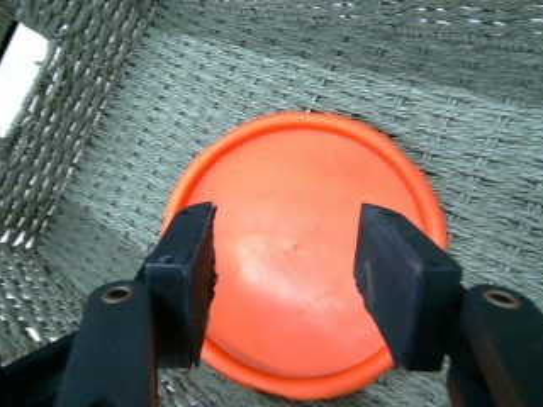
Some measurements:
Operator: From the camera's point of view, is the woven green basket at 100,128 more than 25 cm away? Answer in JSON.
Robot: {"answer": true}
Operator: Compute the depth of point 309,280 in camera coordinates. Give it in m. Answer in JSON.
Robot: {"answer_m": 0.200}
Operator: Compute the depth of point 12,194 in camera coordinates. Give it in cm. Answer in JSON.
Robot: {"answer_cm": 27.8}
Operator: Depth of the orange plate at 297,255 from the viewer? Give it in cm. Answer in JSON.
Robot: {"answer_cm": 20.6}
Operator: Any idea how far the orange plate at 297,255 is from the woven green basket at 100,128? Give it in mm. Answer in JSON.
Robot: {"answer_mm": 220}
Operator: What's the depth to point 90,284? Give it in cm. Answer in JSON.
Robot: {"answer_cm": 28.1}
